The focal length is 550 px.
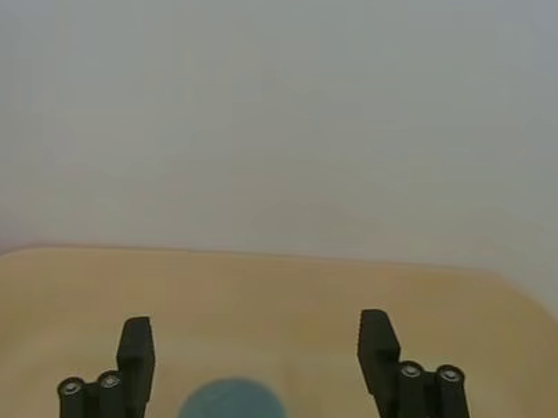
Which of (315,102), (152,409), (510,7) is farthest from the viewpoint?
(152,409)

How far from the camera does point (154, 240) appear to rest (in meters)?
0.344

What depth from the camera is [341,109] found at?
281 mm

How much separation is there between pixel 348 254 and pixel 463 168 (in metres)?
0.083

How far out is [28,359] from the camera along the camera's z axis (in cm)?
35.3

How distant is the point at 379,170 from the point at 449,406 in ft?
0.575

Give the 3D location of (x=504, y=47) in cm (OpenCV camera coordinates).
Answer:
(10.0, -7.2, 25.1)

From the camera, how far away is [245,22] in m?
0.257

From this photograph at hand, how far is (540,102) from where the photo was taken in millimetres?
266

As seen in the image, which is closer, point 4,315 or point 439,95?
point 439,95

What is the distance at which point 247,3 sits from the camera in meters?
0.251

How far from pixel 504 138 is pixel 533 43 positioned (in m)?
0.051

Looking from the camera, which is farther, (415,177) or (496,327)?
(496,327)

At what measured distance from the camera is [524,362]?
1.128 ft

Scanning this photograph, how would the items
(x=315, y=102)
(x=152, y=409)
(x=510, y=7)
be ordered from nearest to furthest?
(x=510, y=7) → (x=315, y=102) → (x=152, y=409)

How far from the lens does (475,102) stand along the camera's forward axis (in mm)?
271

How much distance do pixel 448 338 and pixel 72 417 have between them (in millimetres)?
279

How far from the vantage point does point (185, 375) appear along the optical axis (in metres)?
0.351

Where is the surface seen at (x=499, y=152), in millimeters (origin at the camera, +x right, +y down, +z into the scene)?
(112, -29, 288)

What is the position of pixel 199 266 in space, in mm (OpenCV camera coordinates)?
(-50, 37, 341)

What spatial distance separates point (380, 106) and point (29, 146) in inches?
8.06

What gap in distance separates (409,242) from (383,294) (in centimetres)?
4.0

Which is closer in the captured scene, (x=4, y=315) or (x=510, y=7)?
(x=510, y=7)
